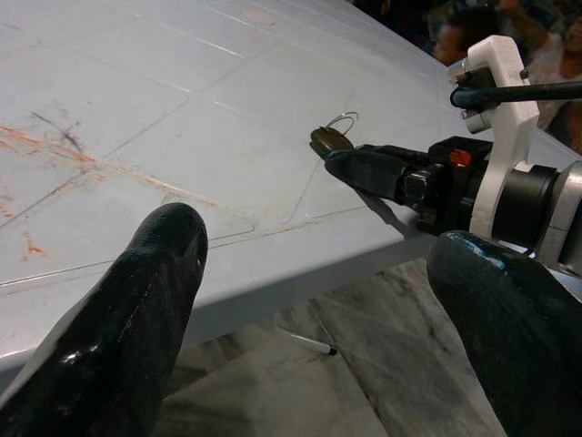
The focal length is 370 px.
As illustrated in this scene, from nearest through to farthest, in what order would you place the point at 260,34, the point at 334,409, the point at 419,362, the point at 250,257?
the point at 250,257 < the point at 260,34 < the point at 334,409 < the point at 419,362

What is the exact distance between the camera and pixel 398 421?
34.86 inches

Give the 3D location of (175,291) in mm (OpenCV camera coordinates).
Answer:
(-25, 15, 79)

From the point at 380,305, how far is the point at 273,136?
93.2 centimetres

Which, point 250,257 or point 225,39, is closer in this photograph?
point 250,257

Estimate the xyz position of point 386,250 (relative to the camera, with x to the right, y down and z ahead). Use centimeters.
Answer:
(5.8, 2.0, 22.9)

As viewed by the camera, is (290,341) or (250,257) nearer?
(250,257)

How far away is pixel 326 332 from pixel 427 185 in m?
0.84

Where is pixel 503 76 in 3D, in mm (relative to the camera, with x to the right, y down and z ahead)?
(106, -72, 183)

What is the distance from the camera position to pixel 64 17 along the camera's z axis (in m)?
0.30

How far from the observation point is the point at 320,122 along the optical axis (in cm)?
31.7

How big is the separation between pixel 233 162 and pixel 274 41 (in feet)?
0.85

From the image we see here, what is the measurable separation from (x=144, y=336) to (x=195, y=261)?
32mm

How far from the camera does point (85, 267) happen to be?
154 mm

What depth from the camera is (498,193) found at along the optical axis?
195 millimetres

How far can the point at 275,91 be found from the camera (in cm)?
33.3

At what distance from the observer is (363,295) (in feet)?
3.65

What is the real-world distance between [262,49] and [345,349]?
0.79 meters

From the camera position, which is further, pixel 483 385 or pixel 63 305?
pixel 63 305

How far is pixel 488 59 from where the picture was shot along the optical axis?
0.604 ft

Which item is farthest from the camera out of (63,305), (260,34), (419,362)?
(419,362)

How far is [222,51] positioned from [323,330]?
79.3 centimetres

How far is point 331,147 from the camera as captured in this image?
272mm
